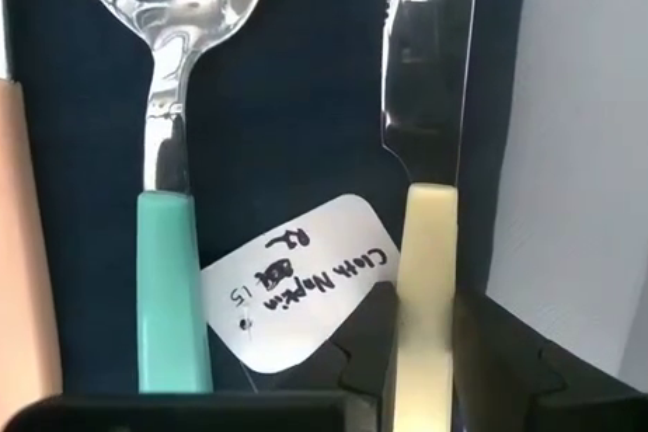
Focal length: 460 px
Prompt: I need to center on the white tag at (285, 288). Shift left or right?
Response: left

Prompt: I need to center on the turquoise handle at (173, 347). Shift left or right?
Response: left

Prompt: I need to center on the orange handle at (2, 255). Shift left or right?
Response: left

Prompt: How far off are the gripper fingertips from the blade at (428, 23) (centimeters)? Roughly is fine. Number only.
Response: 6

